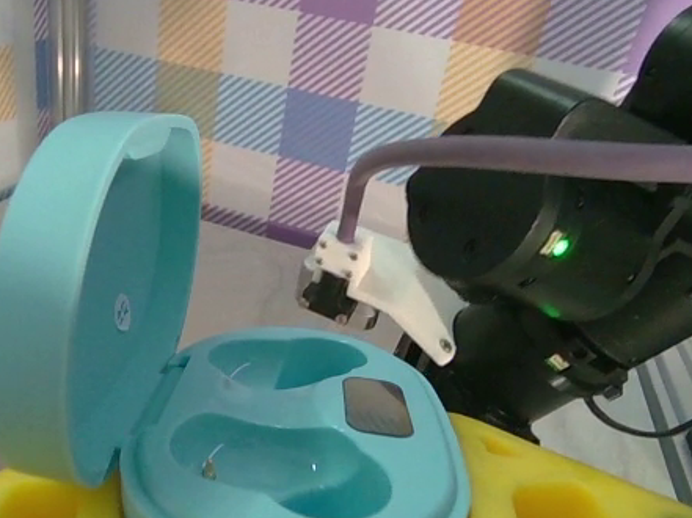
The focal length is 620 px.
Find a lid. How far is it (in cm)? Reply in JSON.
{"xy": [96, 338], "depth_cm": 7.0}
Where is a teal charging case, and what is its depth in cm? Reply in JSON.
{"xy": [287, 460], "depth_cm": 7.1}
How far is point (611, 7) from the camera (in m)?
0.61
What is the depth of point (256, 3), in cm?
71.7
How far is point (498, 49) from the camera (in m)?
0.66
